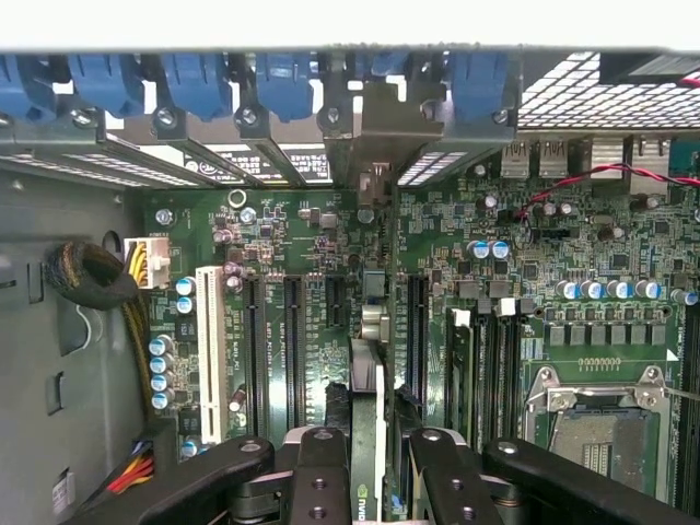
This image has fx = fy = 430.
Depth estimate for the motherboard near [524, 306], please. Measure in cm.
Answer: 20.6 cm
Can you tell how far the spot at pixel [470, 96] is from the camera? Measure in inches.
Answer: 3.7 in
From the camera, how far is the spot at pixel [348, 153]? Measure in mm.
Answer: 130 mm
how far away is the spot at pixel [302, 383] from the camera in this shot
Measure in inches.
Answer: 8.6 in
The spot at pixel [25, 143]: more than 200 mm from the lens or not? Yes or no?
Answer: no
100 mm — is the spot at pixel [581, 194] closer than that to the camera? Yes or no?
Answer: no
